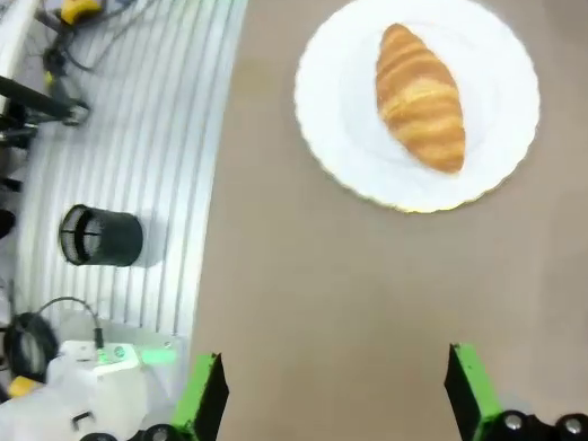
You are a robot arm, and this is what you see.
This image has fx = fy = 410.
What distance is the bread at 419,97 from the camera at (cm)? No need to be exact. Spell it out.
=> thirty centimetres
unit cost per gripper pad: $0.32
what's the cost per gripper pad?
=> $0.32 each
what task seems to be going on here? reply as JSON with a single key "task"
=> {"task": "probably picking up the croissant from the plate, or having just placed it there"}
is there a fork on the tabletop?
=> No, there's no fork in view.
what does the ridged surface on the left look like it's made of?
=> It looks like metal, probably aluminium.
